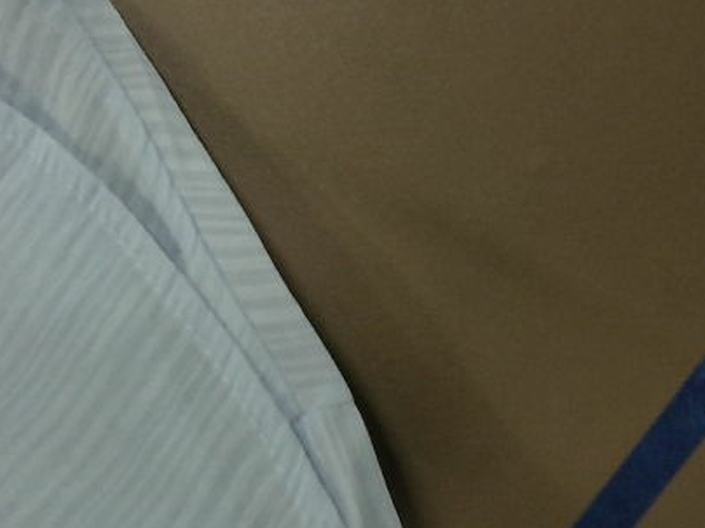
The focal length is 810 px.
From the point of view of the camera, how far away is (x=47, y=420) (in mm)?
193

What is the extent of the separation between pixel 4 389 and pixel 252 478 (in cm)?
6.9

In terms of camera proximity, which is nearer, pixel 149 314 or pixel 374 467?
pixel 374 467

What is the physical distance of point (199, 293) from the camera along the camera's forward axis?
0.188 metres

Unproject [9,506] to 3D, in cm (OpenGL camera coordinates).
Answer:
(-8.3, -5.9, -19.3)

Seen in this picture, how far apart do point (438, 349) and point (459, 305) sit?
0.037 ft

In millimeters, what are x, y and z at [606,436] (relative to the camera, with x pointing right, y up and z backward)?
(56, -38, -184)

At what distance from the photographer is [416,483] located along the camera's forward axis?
0.187 meters

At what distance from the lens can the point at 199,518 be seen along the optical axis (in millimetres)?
180

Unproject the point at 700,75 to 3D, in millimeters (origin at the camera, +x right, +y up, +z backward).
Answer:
(78, 42, -185)

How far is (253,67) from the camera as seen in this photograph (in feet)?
0.643

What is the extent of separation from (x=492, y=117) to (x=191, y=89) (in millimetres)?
74

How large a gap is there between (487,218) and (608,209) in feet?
0.087

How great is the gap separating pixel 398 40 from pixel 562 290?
2.75 inches

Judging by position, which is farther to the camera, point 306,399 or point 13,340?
point 13,340

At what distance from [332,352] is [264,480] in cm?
3.3

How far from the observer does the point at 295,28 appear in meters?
0.195

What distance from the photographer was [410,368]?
189mm

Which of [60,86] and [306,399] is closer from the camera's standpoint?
[306,399]

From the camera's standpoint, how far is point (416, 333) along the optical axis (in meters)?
0.189

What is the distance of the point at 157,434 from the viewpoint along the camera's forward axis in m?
0.186
